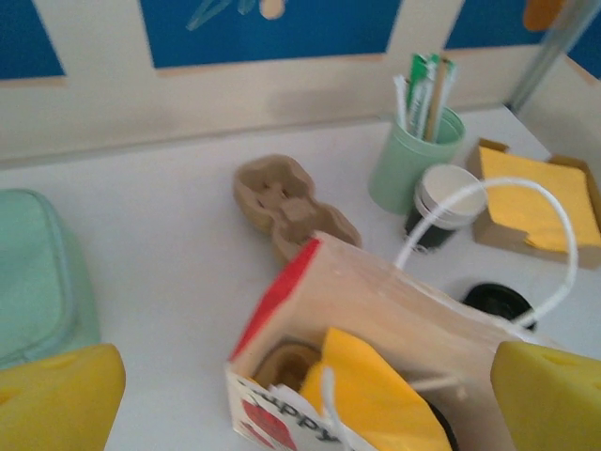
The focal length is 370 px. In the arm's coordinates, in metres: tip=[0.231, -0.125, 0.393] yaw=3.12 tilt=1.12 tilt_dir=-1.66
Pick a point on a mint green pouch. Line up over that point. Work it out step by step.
Mint green pouch: pixel (49, 318)
Going straight down, the gripper lands: below the picture
Error right in the picture ≈ -0.226 m
Error up in the picture ≈ 0.125 m
Picture right, in the arm's axes = (cos(yaw), sin(yaw)) = (cos(3.12), sin(3.12)) = (-1.000, 0.022)
Picture up, in the arm's axes = (-sin(yaw), cos(yaw)) = (-0.022, -1.000)
Move = error right × picture right + error up × picture up = -0.226 × (-1.000, 0.022) + 0.125 × (-0.022, -1.000) = (0.223, -0.130) m
New position = tip + move = (0.231, -0.125) + (0.223, -0.130) = (0.454, -0.255) m
Distance to move = √(0.223² + (-0.130)²) = 0.258 m
Lined up already (within 0.02 m)? 0.258 ≥ 0.02, so no
